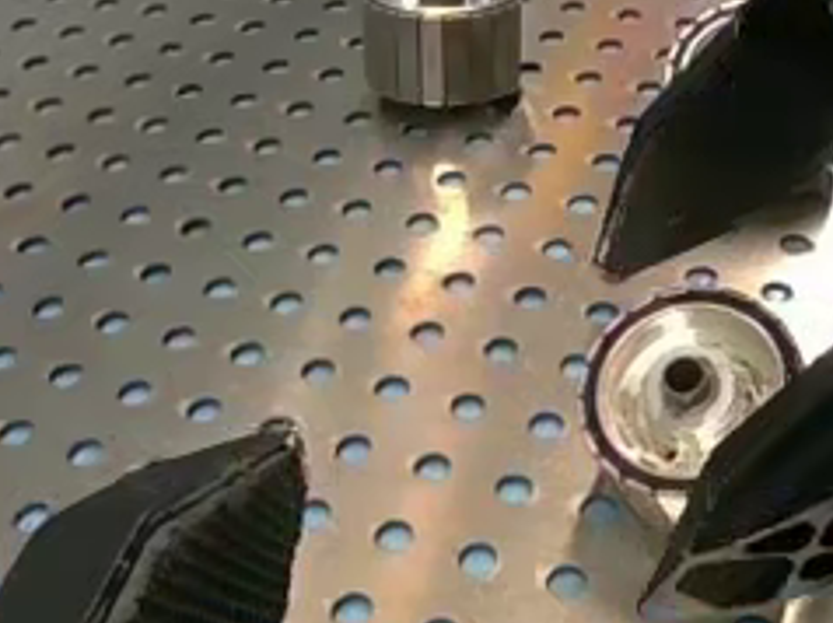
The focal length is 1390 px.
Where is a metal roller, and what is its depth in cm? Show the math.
Location: (435, 19)
Edges: (365, 31), (519, 31)
Span in pixels = 519 - 365 = 154 px
Real span ≈ 3.3 cm
Depth = focal length · real span / span in pixels = 1390 · 3.3 / 154 = 29.8 cm
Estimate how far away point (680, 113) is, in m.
0.237
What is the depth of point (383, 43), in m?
0.295
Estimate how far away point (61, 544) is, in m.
0.081
